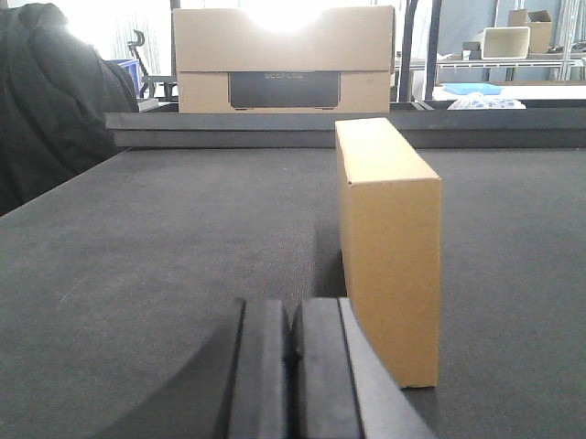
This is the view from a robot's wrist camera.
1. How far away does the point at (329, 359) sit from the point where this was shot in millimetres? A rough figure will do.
88
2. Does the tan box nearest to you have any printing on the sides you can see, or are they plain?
The visible sides of the box are plain, with no printing on them.
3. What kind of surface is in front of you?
A flat, dark grey surface
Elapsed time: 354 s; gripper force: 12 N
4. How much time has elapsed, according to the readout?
The elapsed time is 354 s.
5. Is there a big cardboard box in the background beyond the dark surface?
Yes, a big cardboard box stands in the background.
